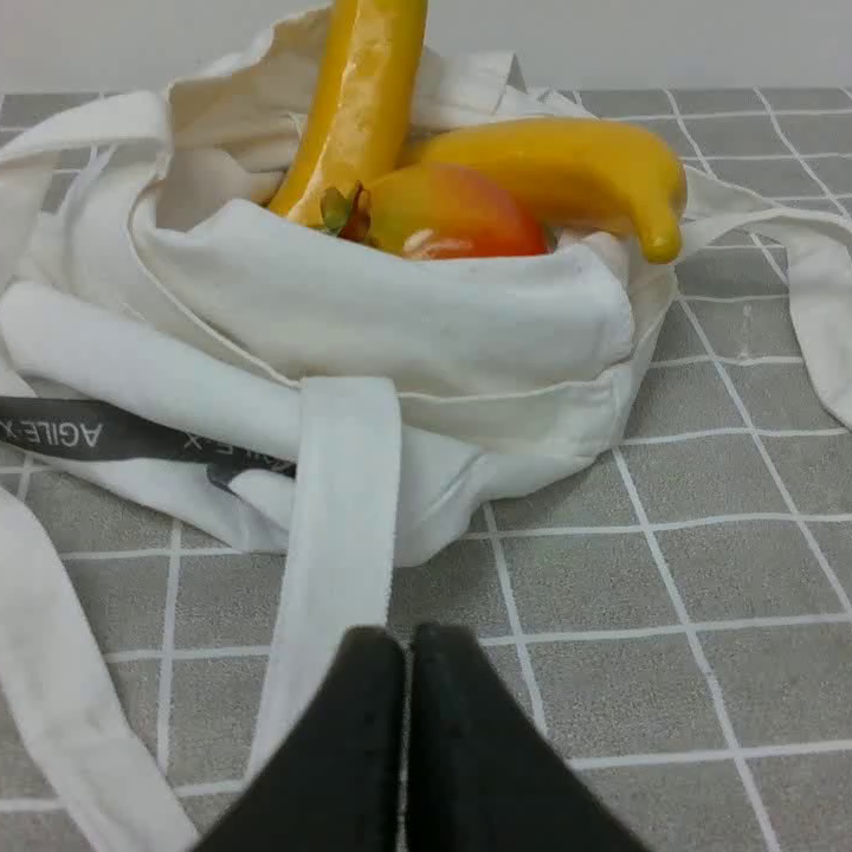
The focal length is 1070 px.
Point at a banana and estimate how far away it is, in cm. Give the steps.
Location: (375, 37)
Endpoints: (314, 96), (408, 126)
Apparent size = √((408 - 314)² + (126 - 96)²) = 99 px
Actual size ≈ 3.5 cm
Distance from the camera = focal length · actual size / apparent size = 1070 · 3.5 / 99 = 37.8 cm
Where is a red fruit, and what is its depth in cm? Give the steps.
Location: (433, 214)
Endpoints: (323, 216), (524, 207)
Apparent size = √((524 - 323)² + (216 - 207)²) = 201 px
Actual size ≈ 6.5 cm
Distance from the camera = focal length · actual size / apparent size = 1070 · 6.5 / 201 = 34.6 cm
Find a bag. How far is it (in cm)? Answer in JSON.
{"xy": [307, 388], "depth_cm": 27.8}
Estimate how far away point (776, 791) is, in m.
0.27
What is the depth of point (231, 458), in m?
0.29
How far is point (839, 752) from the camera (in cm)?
27.5
